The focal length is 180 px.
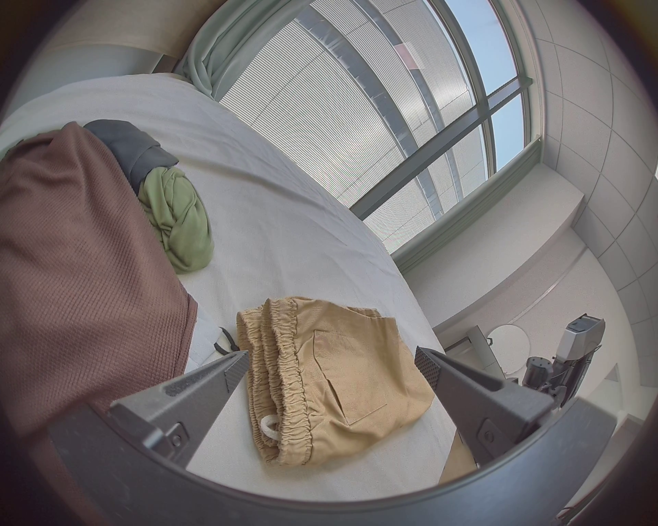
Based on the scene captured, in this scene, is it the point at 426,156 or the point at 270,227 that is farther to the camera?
the point at 426,156

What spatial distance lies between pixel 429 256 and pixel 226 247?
230.8 centimetres

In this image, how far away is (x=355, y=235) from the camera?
89.2 cm

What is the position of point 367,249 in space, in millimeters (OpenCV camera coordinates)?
(201, -75, 893)

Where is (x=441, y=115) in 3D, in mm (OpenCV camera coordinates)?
(900, -1176, 998)

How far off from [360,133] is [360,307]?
118.3cm

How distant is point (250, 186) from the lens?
1.205 ft

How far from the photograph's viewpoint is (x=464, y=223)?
1.77 meters

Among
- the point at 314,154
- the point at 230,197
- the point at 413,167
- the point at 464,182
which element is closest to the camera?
the point at 230,197

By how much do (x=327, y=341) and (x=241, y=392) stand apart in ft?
0.43

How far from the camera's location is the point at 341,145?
1.08 metres

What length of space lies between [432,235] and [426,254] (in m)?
0.30

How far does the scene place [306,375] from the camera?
0.17 metres

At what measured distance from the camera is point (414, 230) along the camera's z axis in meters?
1.82

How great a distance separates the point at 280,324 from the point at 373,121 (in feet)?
4.46

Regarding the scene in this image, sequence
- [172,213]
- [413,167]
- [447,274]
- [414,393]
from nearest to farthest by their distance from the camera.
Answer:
[172,213] → [414,393] → [413,167] → [447,274]

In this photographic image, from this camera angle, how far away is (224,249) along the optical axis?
0.22 meters

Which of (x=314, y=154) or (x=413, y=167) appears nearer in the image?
(x=314, y=154)

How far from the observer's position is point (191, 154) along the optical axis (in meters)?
0.26

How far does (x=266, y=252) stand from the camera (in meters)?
0.28

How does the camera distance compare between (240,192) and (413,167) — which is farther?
(413,167)

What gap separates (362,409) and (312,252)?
32.1cm

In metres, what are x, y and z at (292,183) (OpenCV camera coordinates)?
(-0.134, -0.302, 0.626)
